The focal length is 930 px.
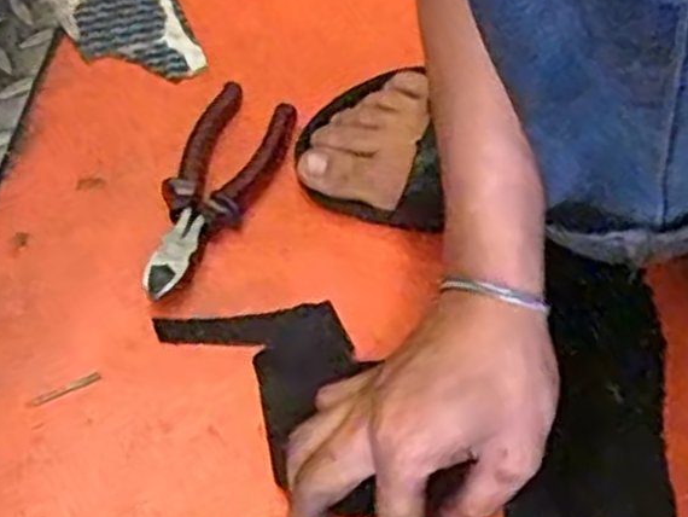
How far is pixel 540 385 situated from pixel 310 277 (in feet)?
0.56

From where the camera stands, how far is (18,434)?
18.69 inches

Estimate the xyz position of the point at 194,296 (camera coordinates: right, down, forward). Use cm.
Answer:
(-8.4, 2.1, 51.8)

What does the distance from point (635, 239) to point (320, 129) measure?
0.20 meters

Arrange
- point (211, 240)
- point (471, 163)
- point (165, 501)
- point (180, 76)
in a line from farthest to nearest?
point (180, 76) → point (211, 240) → point (165, 501) → point (471, 163)

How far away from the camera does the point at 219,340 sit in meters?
0.51

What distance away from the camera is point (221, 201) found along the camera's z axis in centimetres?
53.0

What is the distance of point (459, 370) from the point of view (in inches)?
15.54

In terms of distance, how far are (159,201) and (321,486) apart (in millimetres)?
213

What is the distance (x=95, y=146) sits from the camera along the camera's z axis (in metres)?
0.57

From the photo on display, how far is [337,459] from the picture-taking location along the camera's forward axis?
0.42 meters

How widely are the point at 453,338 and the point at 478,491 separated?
2.63 inches

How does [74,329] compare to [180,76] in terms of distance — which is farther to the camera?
[180,76]

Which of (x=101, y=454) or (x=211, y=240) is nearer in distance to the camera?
(x=101, y=454)

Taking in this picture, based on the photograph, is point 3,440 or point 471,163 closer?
point 471,163

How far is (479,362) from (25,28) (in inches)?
16.14

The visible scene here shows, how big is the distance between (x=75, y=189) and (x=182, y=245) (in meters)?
0.09

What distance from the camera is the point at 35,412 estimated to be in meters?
0.48

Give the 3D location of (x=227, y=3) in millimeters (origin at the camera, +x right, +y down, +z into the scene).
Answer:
(-84, -182, 645)

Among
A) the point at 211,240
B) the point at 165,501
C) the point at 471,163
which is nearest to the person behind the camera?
the point at 471,163

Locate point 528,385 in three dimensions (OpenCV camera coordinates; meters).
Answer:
(0.076, 0.052, 0.396)

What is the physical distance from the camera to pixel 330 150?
54.2cm

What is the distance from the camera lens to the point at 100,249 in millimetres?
531
